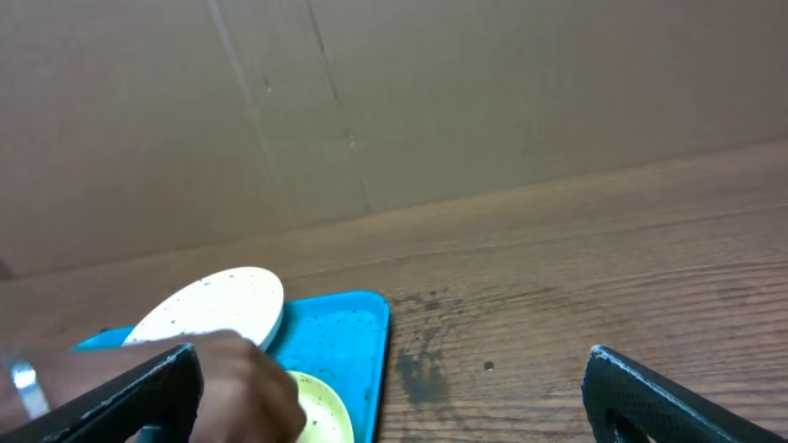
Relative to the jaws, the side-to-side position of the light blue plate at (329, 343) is 2.4 inches to the left.
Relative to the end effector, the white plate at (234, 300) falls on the left.
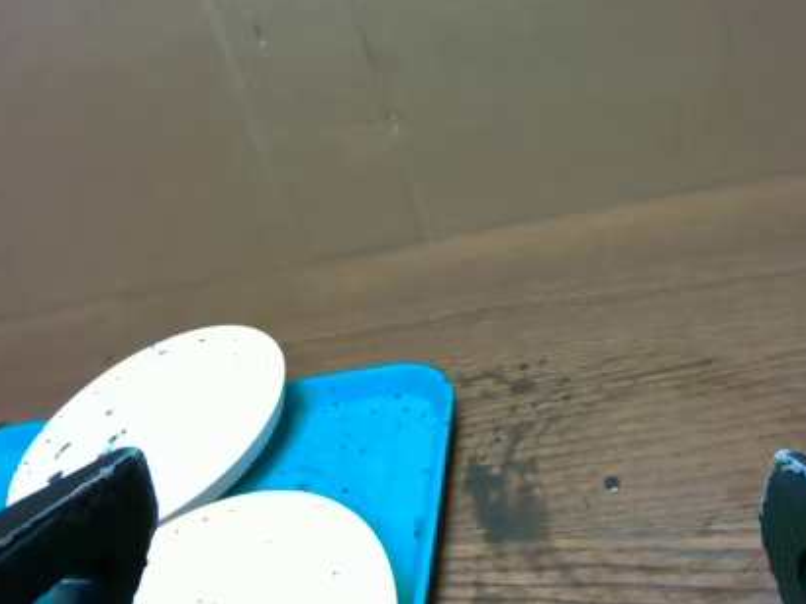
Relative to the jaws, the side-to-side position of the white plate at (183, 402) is 7.9 inches to the left.
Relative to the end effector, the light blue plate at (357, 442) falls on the left.
